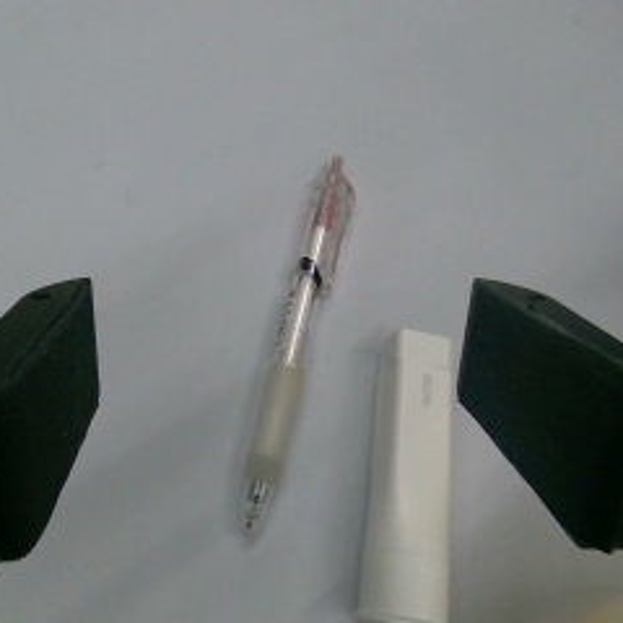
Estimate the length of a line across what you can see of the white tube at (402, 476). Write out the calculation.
Physical span: about 2.2 cm
Edges: (371, 476), (446, 477)
Span in the image = sqrt((446 - 371)^2 + (477 - 476)^2) = 75 px
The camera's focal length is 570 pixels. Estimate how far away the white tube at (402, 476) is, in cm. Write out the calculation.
Distance from the camera = focal length * physical span / span in the image = 570 * 2.2 / 75 = 16.7 cm
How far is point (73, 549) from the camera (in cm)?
16.4
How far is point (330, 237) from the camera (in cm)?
21.4
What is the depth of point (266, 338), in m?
0.200
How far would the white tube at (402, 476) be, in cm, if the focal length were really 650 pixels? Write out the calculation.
Distance from the camera = focal length * physical span / span in the image = 650 * 2.2 / 75 = 19.1 cm
